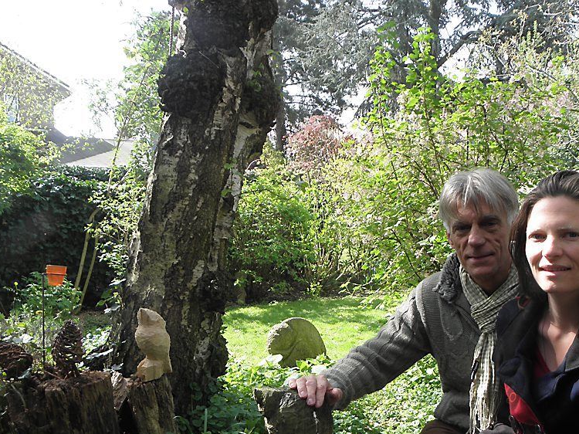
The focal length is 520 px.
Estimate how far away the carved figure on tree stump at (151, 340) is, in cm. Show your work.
Endpoints: (149, 308), (151, 381)
Real span ≈ 37.8 cm
Apparent span = sqrt((151 - 149)^2 + (381 - 308)^2) = 73 px
Distance from the camera = focal length * real span / apparent span = 520 * 37.8 / 73 = 269.3 cm
